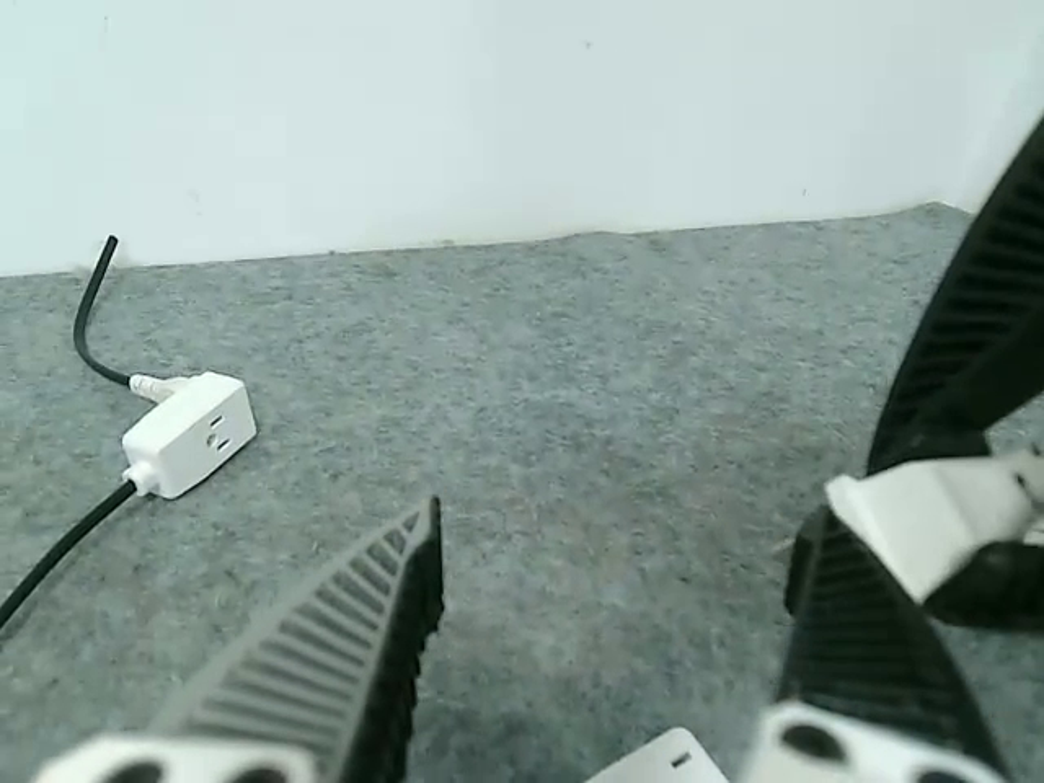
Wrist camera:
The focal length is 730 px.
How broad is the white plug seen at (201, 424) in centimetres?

Approximately 3.4 cm

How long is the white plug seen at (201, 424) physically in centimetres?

Approximately 5.6 cm

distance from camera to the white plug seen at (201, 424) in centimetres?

Approximately 29.1 cm

